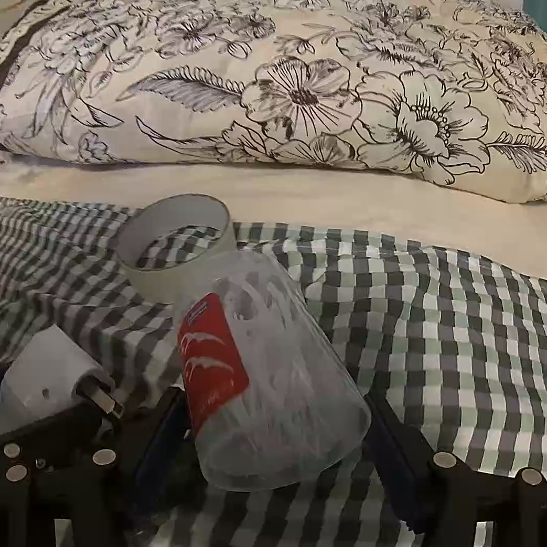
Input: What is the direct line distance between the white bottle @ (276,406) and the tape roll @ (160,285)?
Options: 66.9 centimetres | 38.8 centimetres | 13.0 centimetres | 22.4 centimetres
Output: 13.0 centimetres
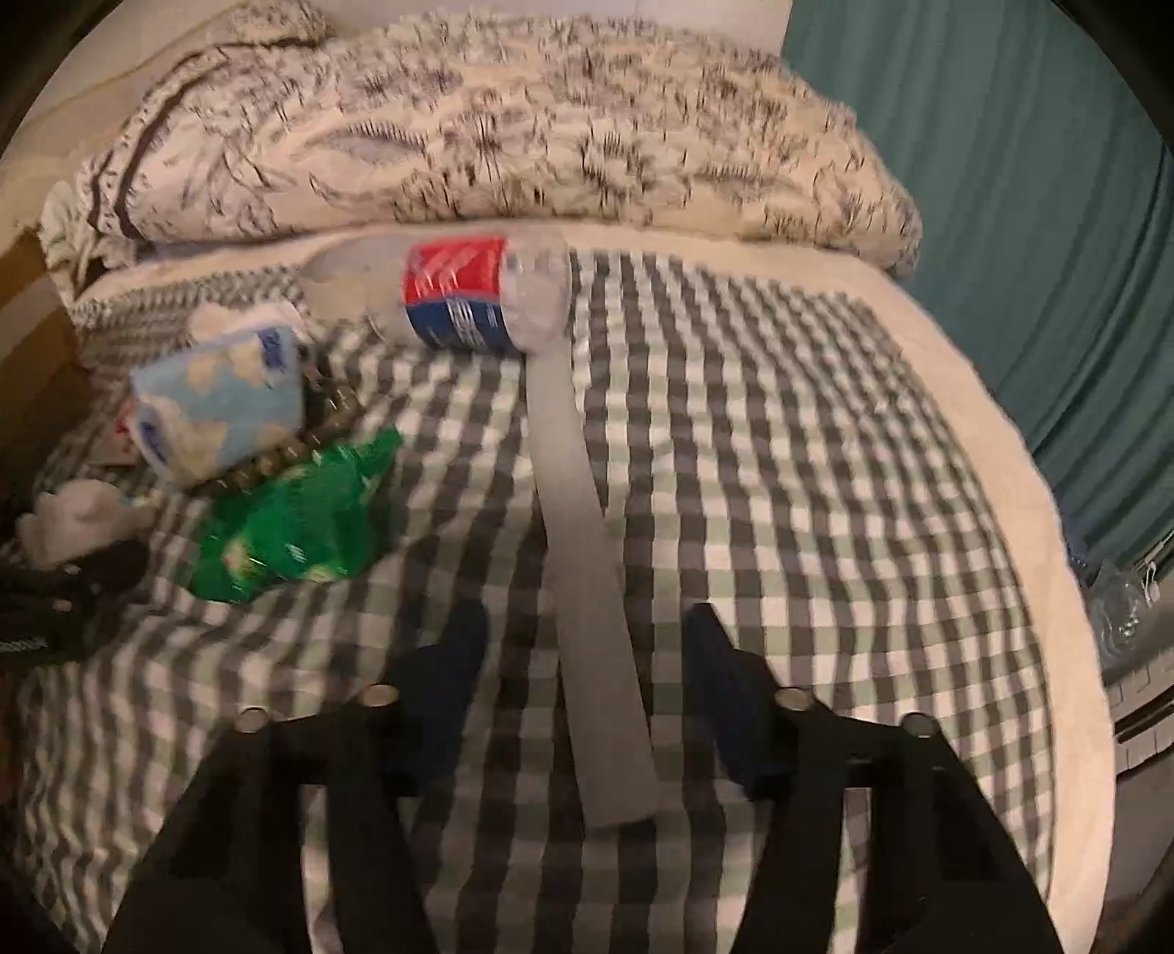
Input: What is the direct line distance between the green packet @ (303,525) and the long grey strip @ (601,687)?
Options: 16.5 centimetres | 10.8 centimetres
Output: 10.8 centimetres
